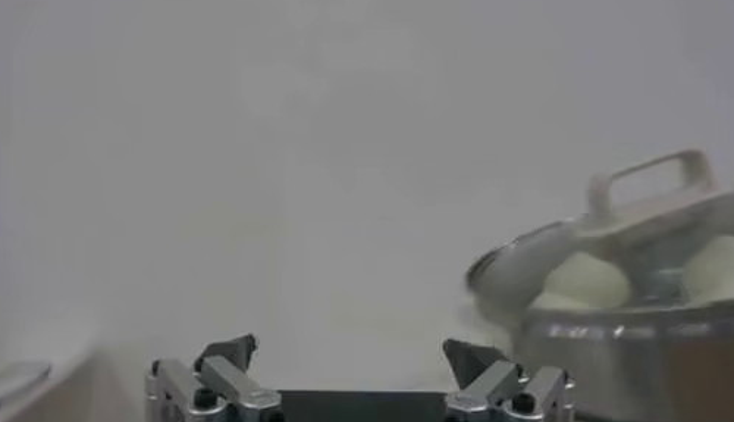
[INFO] estimated 3D distance, the point at (50,202) to the point at (253,103): 32.2 centimetres
[INFO] the point at (99,241) z-depth: 65.9 centimetres
[INFO] the point at (584,415)/the point at (90,262) farther from lens: the point at (90,262)
[INFO] distance camera to the point at (671,36): 67.6 centimetres
[INFO] the point at (416,28) depth: 67.0 centimetres
[INFO] the point at (50,202) range from camera: 65.3 centimetres
[INFO] measured distance the point at (584,415) to the point at (416,28): 52.6 centimetres
